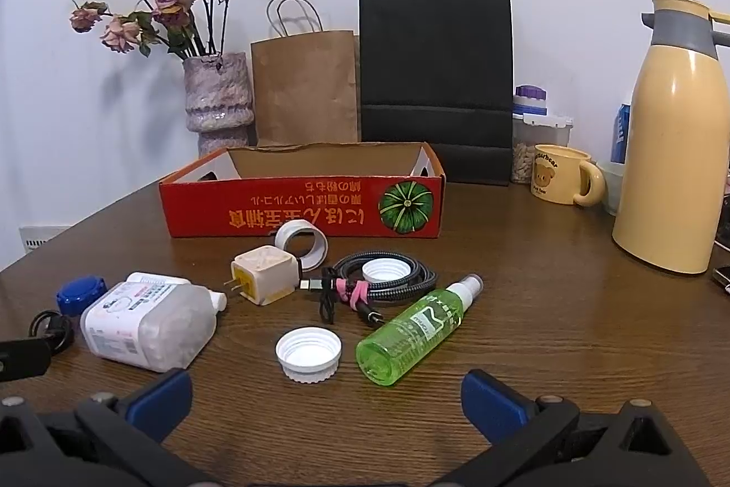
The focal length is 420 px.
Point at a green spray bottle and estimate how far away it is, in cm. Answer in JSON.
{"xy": [414, 332], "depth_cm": 24.1}
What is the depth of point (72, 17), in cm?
57.5
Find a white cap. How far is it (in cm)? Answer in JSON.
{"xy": [309, 354], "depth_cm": 24.7}
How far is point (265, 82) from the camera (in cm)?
70.9
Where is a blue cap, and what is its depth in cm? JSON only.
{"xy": [80, 294], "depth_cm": 32.5}
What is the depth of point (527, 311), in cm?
30.1
